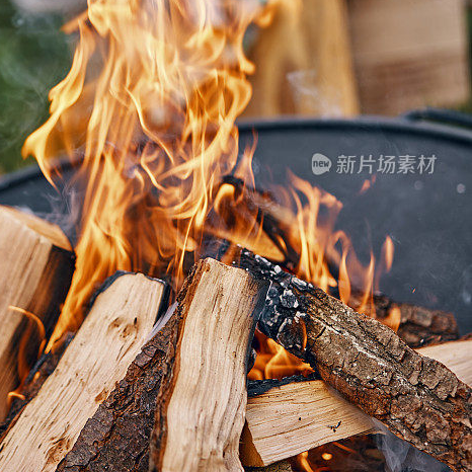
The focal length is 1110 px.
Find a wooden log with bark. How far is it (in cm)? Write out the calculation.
Pixel: (383, 305)
Opposite edges: (223, 181), (454, 339)
Size in pixels = sqrt((454 - 223)**2 + (339 - 181)**2) = 280 px
Real size ~ 26.0 cm
Depth = focal length * real size / size in pixels = 1110 * 26.0 / 280 = 103.1 cm
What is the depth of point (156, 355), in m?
0.90
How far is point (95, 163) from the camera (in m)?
1.12
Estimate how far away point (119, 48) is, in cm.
118.7
